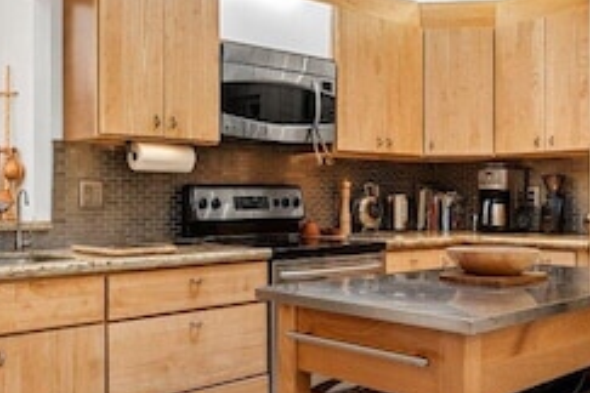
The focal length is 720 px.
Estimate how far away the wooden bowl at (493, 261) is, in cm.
204.5
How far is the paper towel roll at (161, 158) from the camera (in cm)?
333.2
